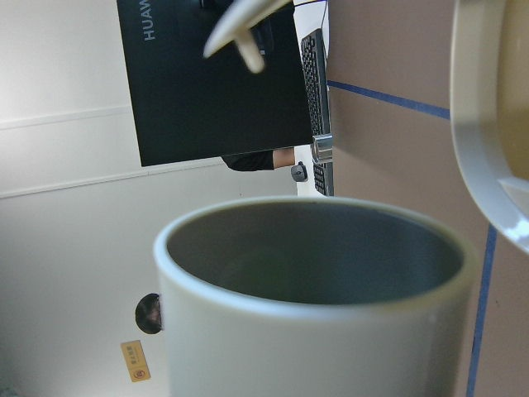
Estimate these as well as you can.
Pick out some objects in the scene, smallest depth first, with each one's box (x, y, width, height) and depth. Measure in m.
white cup: [155, 197, 322, 200]; 0.121 m
black Huawei monitor: [117, 0, 195, 166]; 0.681 m

